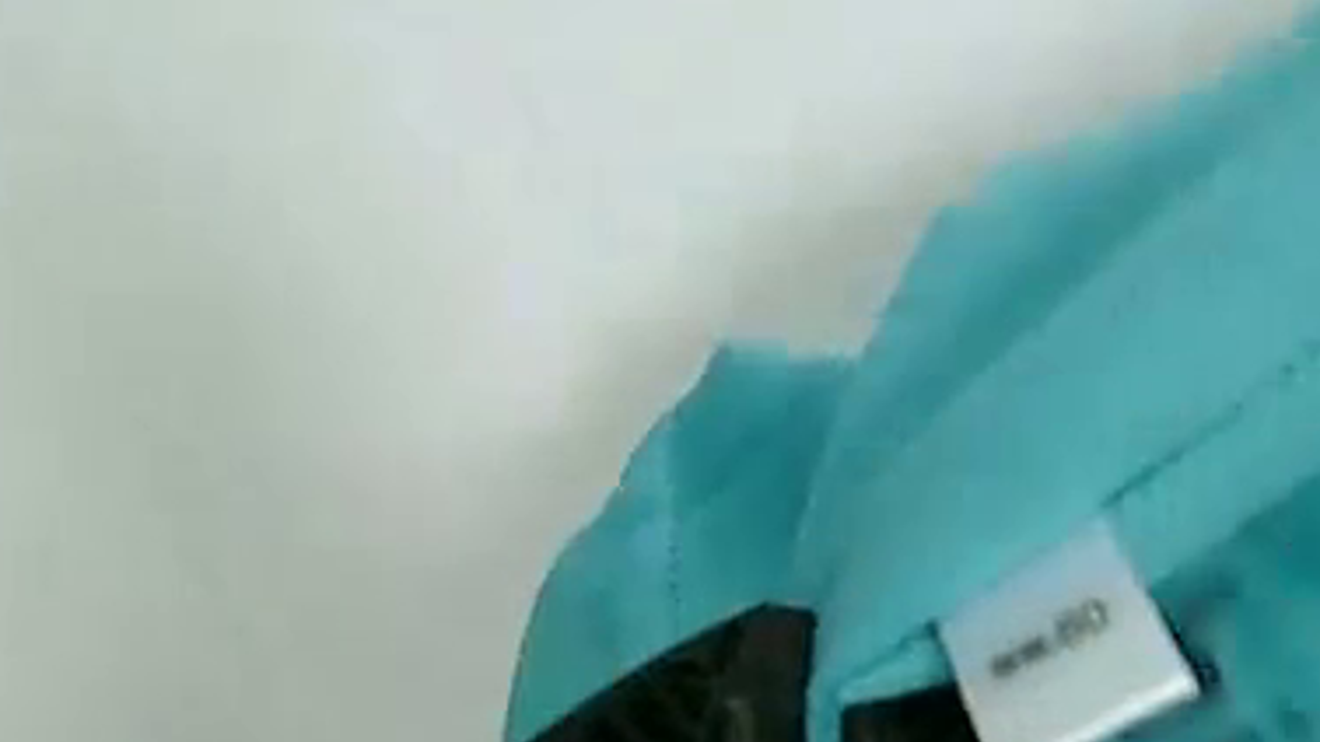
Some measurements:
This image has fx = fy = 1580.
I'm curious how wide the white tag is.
0.015 m.
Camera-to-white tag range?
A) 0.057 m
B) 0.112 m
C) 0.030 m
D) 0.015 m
B
